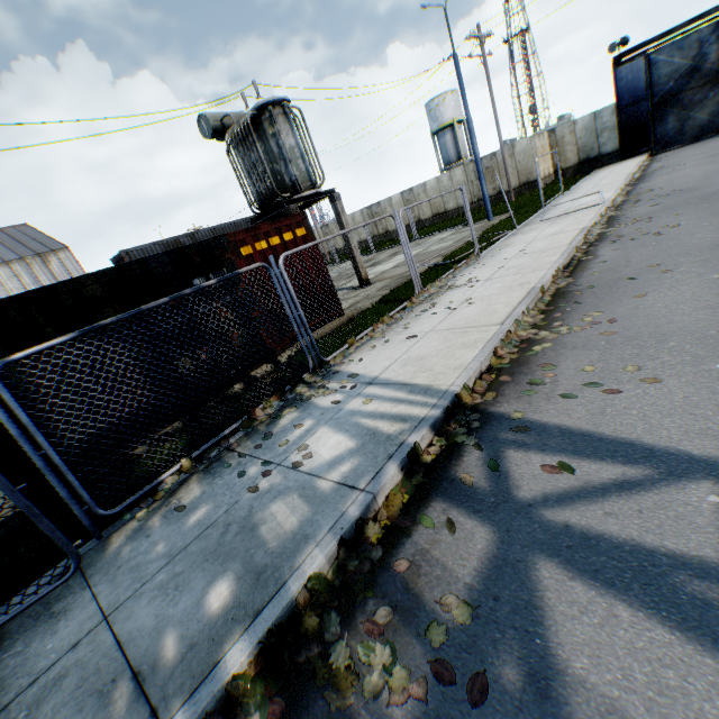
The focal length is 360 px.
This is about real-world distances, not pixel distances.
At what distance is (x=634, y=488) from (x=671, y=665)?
1151mm

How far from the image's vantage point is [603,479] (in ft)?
9.04

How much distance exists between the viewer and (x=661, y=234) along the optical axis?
7711mm

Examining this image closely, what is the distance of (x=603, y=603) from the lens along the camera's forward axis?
6.65ft

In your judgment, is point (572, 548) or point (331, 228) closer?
point (572, 548)

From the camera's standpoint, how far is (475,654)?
2.02 m

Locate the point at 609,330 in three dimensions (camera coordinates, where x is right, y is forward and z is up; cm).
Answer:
(331, 477, 38)

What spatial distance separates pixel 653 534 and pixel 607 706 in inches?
41.7

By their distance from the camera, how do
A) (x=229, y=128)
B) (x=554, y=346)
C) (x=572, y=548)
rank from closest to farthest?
(x=572, y=548) → (x=554, y=346) → (x=229, y=128)

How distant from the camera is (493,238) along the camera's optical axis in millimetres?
13492

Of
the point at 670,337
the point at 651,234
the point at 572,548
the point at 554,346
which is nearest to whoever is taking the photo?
the point at 572,548

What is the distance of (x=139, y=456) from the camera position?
6281 mm

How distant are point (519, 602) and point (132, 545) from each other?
376cm

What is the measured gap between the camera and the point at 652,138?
23.4 m

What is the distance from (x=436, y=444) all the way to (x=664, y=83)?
3099 cm

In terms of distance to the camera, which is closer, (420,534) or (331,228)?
(420,534)

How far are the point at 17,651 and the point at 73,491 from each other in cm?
320

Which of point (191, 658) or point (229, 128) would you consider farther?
point (229, 128)

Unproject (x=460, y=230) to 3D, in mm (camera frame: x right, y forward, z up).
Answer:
(5672, 20281, 7257)

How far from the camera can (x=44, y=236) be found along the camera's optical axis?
143ft

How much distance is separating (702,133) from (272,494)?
32.3 meters

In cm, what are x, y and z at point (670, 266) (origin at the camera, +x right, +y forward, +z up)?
(516, 598, 154)

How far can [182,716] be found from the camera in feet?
6.81
